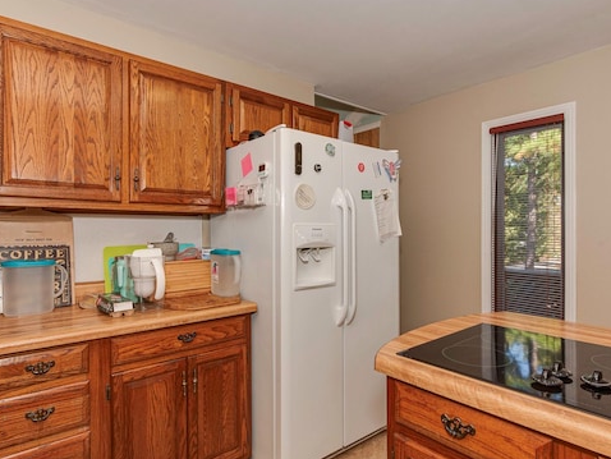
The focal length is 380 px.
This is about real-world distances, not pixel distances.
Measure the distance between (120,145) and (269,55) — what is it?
45.2 inches

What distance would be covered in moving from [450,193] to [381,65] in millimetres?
1197

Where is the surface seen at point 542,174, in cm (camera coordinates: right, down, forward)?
(165, -38, 279)

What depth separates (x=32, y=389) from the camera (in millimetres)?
1343

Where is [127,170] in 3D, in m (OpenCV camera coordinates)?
(-0.90, -0.29, 1.84)

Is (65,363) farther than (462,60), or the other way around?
(462,60)

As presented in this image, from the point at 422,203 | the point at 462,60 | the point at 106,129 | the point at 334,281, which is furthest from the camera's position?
the point at 422,203

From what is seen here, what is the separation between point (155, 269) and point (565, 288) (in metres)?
2.60

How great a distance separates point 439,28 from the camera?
2206mm

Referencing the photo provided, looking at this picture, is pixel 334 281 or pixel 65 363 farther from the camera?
pixel 334 281

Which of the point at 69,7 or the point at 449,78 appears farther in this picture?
the point at 449,78

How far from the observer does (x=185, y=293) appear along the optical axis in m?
2.20

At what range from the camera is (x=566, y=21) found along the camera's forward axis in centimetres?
219

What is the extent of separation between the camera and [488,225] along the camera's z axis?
2998mm

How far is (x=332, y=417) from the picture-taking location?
2.10m

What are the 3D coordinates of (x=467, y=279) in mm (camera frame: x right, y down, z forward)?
(1265, 396, 3091)

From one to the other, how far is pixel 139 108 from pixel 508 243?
2684 millimetres

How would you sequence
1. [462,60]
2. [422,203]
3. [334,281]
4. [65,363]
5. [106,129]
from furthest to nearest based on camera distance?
[422,203] > [462,60] > [334,281] > [106,129] > [65,363]

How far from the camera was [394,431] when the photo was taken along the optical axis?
1184 mm

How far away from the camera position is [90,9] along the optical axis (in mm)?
1882

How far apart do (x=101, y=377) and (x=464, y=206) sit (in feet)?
9.06

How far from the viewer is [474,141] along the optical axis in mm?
3070

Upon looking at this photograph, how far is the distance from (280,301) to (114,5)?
1700 mm
